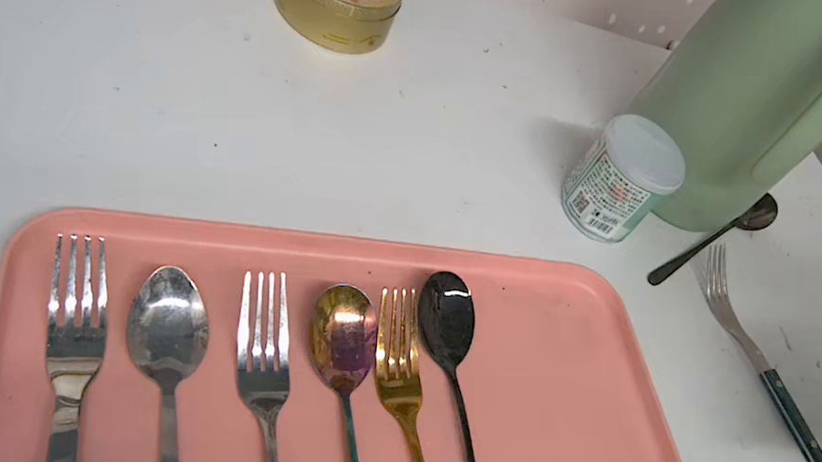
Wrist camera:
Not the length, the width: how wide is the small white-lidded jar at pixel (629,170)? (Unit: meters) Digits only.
0.061

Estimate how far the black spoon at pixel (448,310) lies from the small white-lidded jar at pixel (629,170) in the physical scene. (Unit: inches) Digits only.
7.1

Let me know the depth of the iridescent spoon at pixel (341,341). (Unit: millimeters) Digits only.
338

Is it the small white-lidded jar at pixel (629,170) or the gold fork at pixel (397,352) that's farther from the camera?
small white-lidded jar

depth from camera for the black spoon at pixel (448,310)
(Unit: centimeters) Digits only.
37.5

